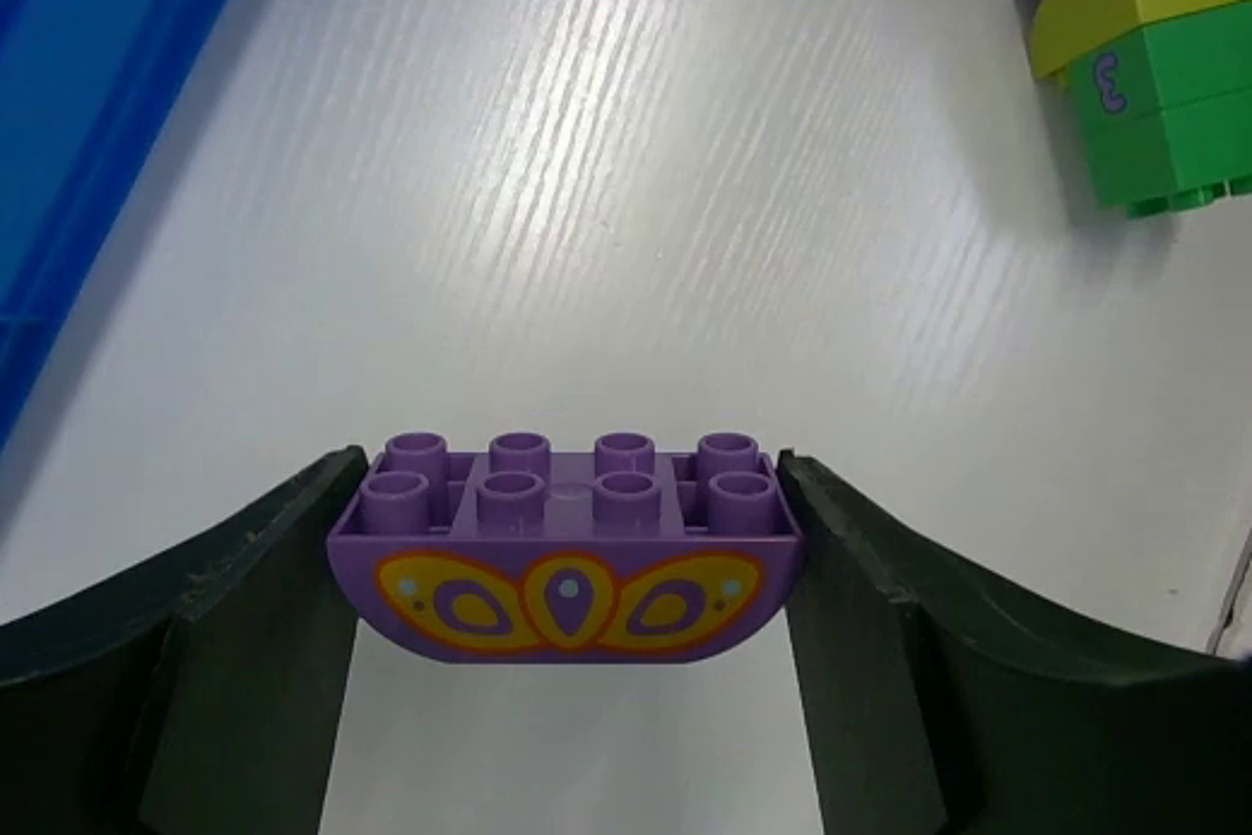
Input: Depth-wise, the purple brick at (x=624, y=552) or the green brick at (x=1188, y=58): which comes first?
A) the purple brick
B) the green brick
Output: A
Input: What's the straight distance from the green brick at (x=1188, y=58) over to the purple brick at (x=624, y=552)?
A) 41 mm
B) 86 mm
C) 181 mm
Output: C
